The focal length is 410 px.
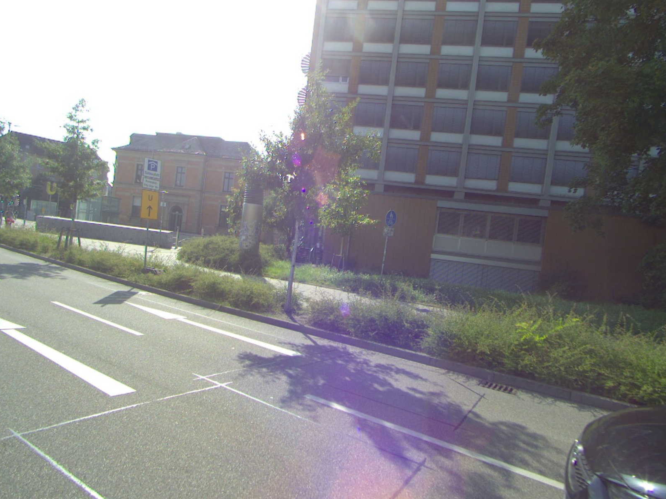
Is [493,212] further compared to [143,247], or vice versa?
[143,247]

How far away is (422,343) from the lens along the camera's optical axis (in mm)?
7185

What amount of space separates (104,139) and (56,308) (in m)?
10.8

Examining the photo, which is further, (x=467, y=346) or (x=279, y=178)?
(x=279, y=178)

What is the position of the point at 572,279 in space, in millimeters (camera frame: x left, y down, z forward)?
(-12484, 1492, 21885)

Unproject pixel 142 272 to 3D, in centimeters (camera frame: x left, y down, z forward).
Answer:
(626, 73, 1326)

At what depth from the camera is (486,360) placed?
6.69m

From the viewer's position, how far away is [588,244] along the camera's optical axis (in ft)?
73.1

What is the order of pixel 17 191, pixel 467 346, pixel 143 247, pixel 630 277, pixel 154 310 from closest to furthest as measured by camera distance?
pixel 467 346 → pixel 154 310 → pixel 630 277 → pixel 17 191 → pixel 143 247

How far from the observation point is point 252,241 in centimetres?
1859

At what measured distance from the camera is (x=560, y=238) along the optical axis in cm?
2254

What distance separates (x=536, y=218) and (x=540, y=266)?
254 centimetres

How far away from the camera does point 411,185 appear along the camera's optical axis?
36.0 metres

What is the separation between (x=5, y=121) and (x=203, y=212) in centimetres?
2886

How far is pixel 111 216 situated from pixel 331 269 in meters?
35.4

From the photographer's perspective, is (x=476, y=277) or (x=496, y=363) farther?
(x=476, y=277)

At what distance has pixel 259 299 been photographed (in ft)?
31.7

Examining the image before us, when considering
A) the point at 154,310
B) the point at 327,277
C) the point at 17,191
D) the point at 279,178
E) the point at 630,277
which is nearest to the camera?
the point at 154,310

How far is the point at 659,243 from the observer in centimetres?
2165

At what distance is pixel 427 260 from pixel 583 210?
988 cm

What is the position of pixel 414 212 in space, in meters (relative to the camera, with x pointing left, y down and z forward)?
(-4.73, -2.08, 24.09)

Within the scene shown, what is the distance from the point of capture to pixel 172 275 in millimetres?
11111

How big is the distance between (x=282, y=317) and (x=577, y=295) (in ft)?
57.7
